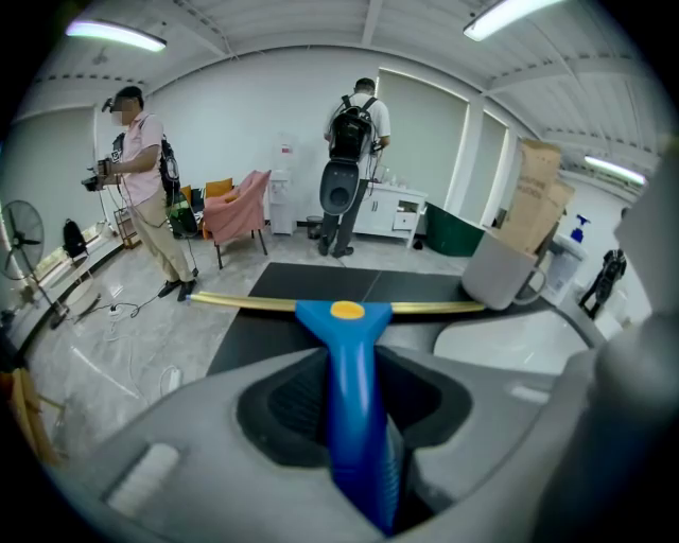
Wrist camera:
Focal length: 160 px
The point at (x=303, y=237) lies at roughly 217.8 centimeters from the camera.
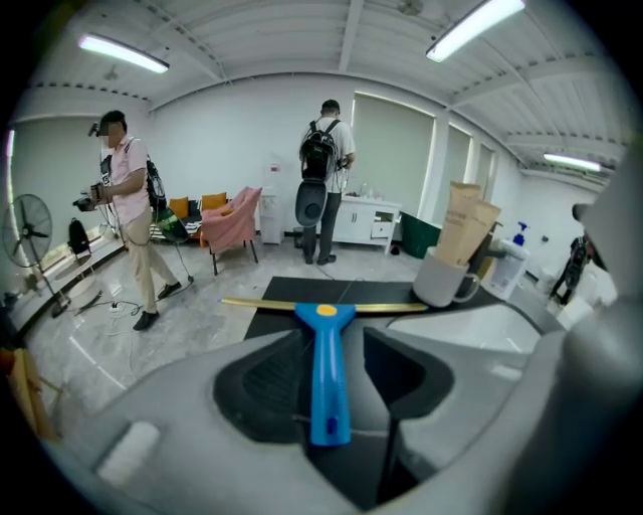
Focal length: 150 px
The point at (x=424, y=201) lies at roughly 259.6 centimeters from the camera.
